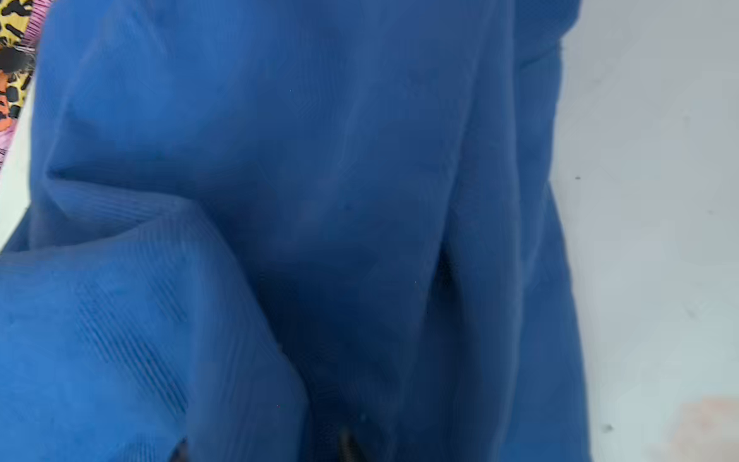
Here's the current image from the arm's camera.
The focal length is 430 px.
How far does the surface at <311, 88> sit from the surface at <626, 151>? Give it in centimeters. 10.8 centimeters
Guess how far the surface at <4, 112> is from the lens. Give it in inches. 14.1 inches
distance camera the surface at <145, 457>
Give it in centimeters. 8.7 centimeters
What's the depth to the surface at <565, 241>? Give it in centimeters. 17.0 centimeters
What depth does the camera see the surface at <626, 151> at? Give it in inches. 6.5 inches
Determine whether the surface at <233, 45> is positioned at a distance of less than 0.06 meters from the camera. No
